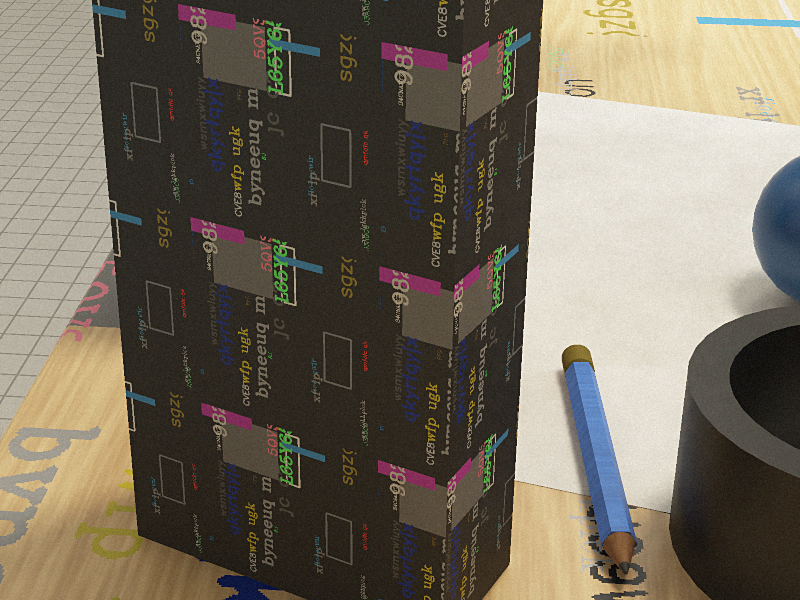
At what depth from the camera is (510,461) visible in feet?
1.213

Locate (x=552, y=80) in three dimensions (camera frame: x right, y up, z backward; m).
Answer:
(0.076, 0.109, -0.730)

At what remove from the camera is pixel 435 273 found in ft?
1.026

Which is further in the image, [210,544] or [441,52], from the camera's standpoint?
[210,544]

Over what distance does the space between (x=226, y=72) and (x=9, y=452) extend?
0.168 m

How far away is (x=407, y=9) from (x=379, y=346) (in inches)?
3.08

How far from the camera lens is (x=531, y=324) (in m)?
0.507

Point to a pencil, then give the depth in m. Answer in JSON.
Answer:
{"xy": [599, 457], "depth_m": 0.418}

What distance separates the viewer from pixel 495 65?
303 mm

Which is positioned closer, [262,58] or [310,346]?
[262,58]

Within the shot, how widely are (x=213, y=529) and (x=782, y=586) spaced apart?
0.144m

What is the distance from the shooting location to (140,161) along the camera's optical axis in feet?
1.120

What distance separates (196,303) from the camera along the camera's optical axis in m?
0.351

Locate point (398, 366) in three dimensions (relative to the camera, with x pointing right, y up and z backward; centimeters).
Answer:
(0.0, -1.5, -32.8)

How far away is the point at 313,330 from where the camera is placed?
0.336 meters

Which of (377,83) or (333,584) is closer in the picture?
(377,83)

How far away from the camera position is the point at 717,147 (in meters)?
0.654

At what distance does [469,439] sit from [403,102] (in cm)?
8.5
